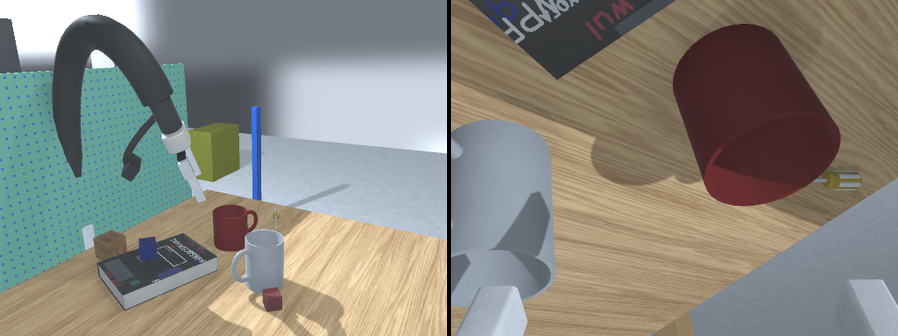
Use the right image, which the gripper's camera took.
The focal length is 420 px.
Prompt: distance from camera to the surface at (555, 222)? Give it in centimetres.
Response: 39.8 cm

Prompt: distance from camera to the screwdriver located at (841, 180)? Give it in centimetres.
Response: 42.4 cm

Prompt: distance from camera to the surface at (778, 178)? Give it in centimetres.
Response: 29.2 cm

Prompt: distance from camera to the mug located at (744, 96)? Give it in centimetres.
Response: 23.4 cm

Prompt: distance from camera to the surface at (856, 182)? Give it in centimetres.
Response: 43.1 cm

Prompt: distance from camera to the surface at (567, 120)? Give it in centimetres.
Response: 30.4 cm

